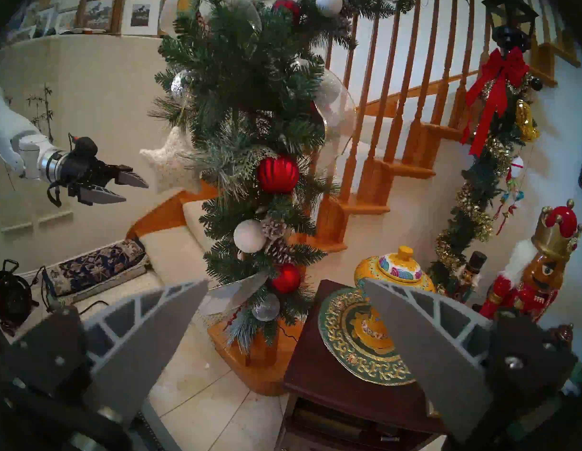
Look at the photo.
Say the depth of the star at x=172, y=163. (in mm)
Answer: roughly 373 millimetres
What depth would a depth sensor at the camera report for point x=182, y=356? (in mm)
Answer: roughly 1051 millimetres
Say the depth of point x=415, y=277. (in mm)
Answer: roughly 388 millimetres
Judge whether point x=237, y=59 lies more than 200 millimetres away from the camera. Return a boolean.
Answer: true
